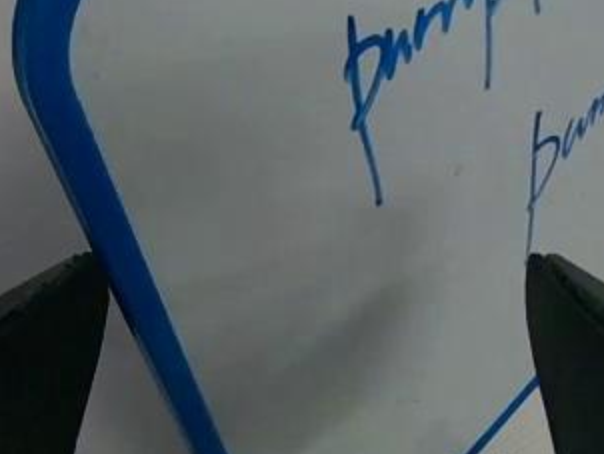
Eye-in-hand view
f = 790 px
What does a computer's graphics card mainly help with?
Rendering images and video

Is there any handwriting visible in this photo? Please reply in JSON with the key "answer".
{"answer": "yes"}

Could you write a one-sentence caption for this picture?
A blue-edged whiteboard with blue handwriting is seen between two dark gripper fingers.

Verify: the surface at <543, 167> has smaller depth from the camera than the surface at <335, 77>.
no

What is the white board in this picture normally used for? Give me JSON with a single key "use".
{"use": "writing and drawing with erasable markers"}

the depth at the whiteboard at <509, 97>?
About 17.9 centimetres.

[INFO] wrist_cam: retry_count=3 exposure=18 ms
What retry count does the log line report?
3 retries

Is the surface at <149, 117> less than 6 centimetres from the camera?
no

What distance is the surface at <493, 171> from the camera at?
18.8 centimetres, roughly.

